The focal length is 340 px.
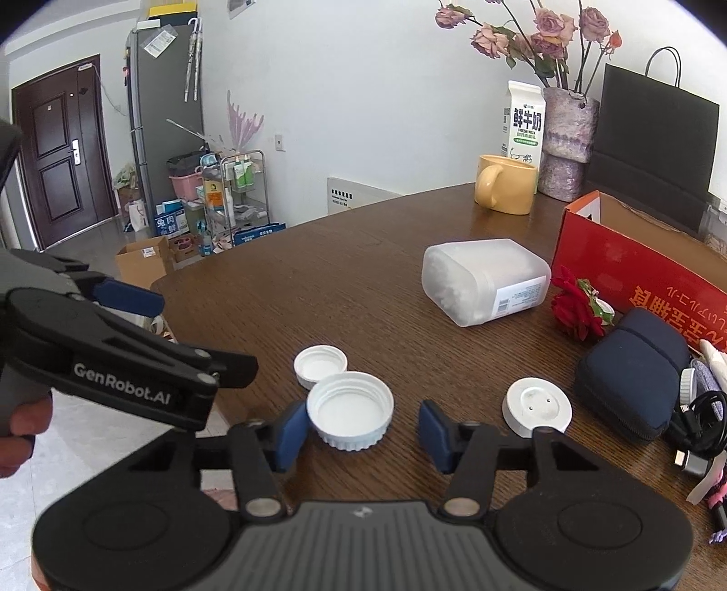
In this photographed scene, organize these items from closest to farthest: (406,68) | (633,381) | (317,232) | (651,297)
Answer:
(633,381)
(651,297)
(317,232)
(406,68)

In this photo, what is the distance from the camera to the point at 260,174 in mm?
1624

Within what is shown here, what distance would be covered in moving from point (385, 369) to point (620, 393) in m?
0.139

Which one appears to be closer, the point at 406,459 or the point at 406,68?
the point at 406,459

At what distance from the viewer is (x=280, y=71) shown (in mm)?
1195

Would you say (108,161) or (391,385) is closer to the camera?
(391,385)

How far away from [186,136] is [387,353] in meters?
2.713

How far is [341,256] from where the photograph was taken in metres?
0.320

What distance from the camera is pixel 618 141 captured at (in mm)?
428

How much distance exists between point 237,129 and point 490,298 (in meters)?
2.063

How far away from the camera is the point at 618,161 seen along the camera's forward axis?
0.447m

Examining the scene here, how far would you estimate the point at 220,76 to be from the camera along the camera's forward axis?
1.600 m

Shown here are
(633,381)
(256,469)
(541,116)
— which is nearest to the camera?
(256,469)

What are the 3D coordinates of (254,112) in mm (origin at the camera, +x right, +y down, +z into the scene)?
(-593, -1165, 1481)

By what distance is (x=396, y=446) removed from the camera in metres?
0.157

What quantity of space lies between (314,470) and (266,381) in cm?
6.6

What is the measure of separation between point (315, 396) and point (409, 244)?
24.2cm

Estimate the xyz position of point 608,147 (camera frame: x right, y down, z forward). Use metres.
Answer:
(0.466, -0.346, 0.450)

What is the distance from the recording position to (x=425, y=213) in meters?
0.432

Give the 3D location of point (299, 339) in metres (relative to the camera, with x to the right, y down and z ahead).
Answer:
(-0.043, 0.008, 0.221)

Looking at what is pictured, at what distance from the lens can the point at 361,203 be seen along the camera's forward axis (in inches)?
47.24

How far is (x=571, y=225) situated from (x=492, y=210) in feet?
0.736

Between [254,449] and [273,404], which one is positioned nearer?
[254,449]
